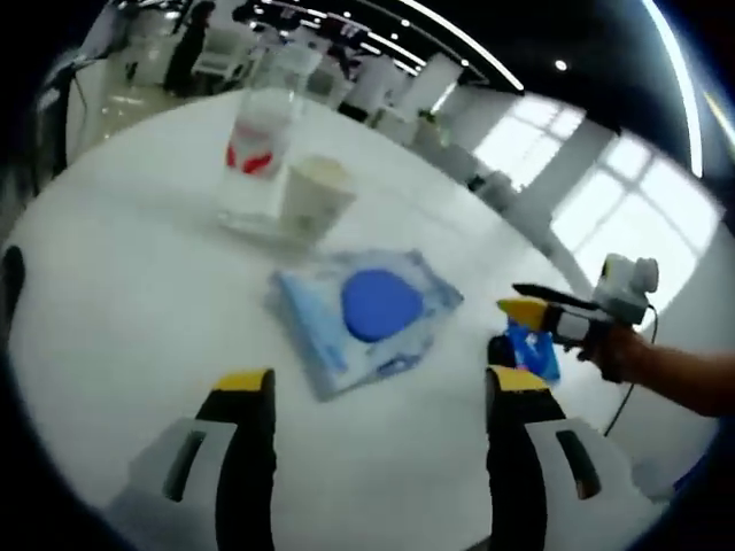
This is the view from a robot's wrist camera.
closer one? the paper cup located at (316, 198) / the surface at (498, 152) paper cup located at (316, 198)
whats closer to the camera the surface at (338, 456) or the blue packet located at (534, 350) surface at (338, 456)
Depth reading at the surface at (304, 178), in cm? 18.6
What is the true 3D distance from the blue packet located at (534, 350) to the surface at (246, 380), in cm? 36.8
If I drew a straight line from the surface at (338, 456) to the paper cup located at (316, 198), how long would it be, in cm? 20.3
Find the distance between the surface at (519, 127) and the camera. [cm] 316.9
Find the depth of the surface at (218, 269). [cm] 17.5
